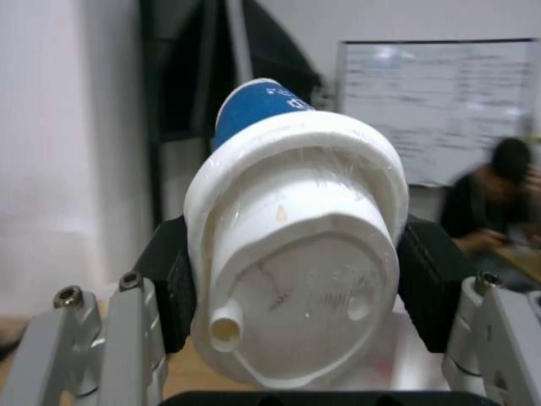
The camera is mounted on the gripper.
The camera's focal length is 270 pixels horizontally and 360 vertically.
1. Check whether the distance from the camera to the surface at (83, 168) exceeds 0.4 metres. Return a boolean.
true
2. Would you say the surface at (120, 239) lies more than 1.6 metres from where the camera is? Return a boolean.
false
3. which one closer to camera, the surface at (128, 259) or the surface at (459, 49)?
the surface at (128, 259)
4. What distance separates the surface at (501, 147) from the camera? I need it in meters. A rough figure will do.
roughly 1.49 metres
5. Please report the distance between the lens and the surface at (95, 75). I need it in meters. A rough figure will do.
roughly 0.69 metres
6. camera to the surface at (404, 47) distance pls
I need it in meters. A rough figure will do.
roughly 2.25 metres
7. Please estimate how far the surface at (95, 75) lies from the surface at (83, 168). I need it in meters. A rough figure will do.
roughly 0.18 metres
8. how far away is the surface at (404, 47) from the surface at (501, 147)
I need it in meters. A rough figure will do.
roughly 1.07 metres
